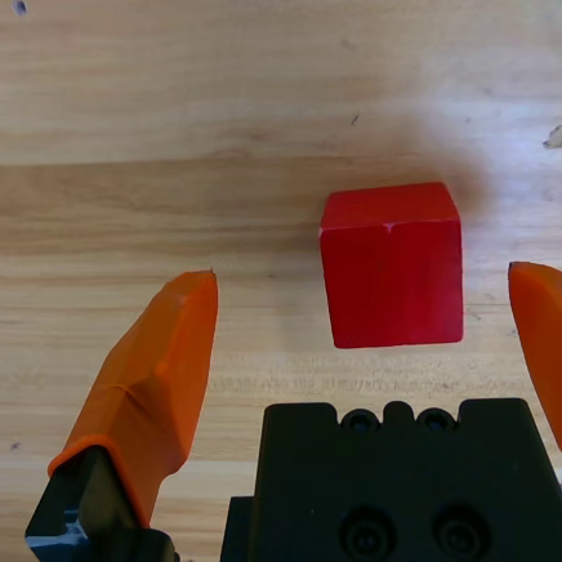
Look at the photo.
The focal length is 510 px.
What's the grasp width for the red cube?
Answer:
3.9 cm
